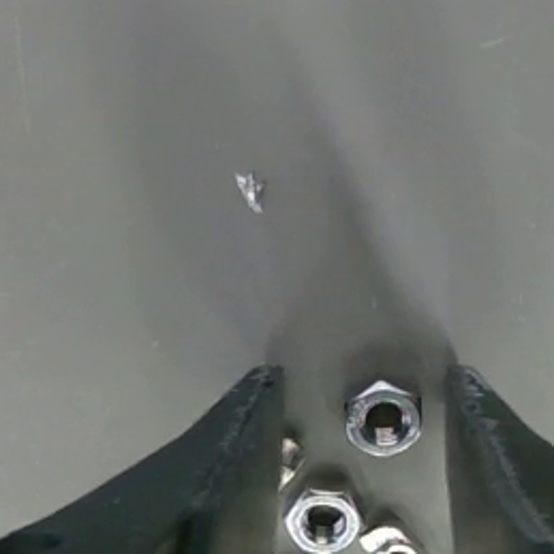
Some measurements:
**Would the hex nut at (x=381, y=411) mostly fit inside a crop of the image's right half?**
yes

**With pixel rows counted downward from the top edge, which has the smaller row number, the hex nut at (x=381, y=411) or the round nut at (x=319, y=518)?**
the hex nut

